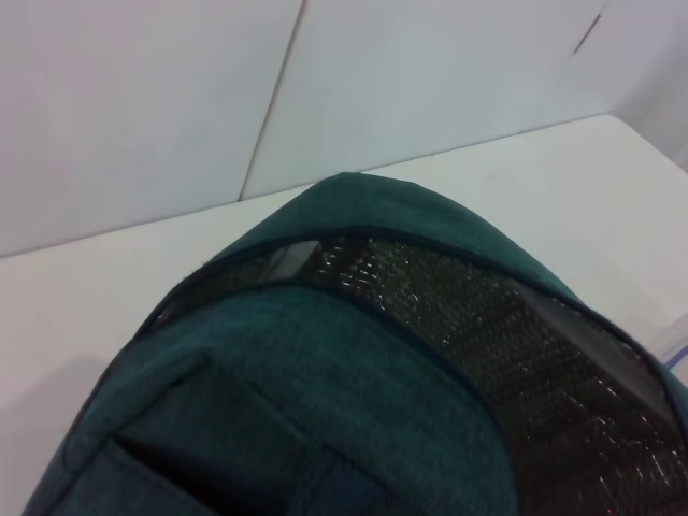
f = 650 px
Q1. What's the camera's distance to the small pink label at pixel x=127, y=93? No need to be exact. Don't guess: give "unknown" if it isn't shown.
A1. unknown

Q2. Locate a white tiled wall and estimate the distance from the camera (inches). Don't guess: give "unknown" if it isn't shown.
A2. x=216, y=97, 16 inches

